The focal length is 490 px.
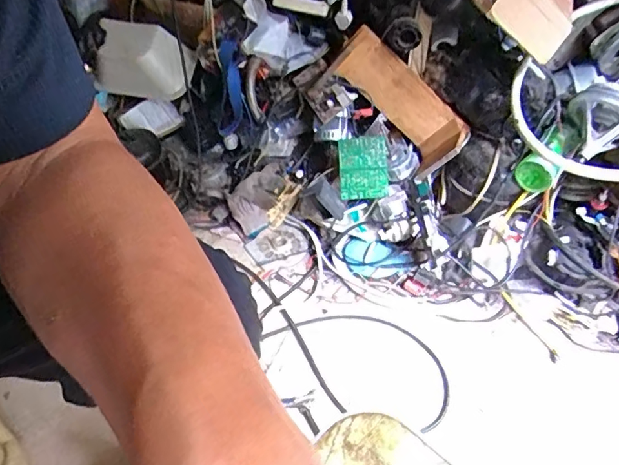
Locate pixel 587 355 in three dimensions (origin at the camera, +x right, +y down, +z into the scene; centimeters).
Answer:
(52.4, 23.2, 93.3)

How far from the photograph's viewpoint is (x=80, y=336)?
0.195 meters

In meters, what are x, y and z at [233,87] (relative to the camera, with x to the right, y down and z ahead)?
(-0.151, -0.291, 0.991)

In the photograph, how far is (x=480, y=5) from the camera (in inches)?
32.31

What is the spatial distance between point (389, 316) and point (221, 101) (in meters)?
0.537

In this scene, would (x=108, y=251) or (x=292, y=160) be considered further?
(x=292, y=160)

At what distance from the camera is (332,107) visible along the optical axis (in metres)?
0.988

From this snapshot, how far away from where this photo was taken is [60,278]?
0.688 feet

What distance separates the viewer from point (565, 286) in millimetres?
937

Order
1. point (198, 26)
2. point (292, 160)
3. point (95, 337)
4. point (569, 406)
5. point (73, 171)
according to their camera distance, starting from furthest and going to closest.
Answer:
point (292, 160)
point (198, 26)
point (569, 406)
point (73, 171)
point (95, 337)

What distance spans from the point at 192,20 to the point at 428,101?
50.6cm

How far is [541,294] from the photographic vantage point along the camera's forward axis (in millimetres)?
962

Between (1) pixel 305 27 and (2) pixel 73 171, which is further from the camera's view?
(1) pixel 305 27

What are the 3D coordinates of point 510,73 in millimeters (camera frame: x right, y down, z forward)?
(369, -292, 905)

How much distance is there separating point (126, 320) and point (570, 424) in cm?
94.4

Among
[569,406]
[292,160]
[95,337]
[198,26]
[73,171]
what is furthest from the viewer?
[292,160]

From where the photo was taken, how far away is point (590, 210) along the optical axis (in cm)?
95.6

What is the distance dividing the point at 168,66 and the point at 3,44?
80.3 centimetres

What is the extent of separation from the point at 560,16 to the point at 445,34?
234mm

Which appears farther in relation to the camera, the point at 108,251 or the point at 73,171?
the point at 73,171

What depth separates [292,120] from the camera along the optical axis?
107.5cm

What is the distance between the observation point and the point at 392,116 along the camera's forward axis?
1040mm

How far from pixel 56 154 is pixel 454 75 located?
2.864 feet
